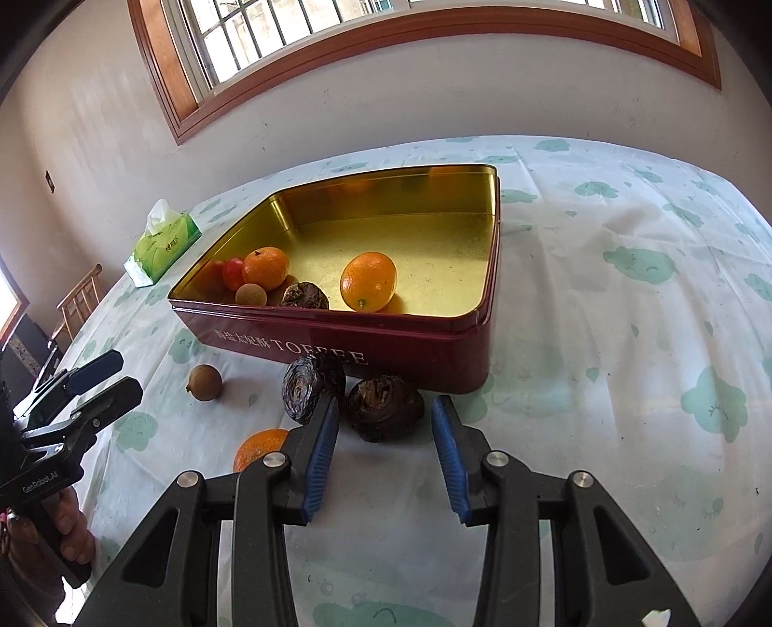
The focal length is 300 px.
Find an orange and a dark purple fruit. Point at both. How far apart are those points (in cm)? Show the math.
Orange: at (368, 279), depth: about 17.4 cm
Dark purple fruit: at (384, 405), depth: about 12.5 cm
Offset across the image: about 6.2 cm
Depth offset = 17.4 - 12.5 = 4.9 cm
Straight-line distance = sqrt(offset across the image^2 + depth offset^2) = sqrt(6.2^2 + 4.9^2) = 7.9 cm
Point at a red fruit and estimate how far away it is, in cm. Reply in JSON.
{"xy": [231, 273], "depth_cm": 24.3}
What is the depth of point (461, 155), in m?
0.384
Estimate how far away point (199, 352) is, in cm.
21.8
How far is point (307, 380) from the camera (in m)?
0.132
